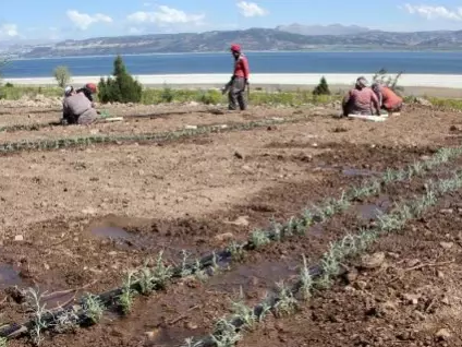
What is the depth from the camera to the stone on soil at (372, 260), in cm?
467.6
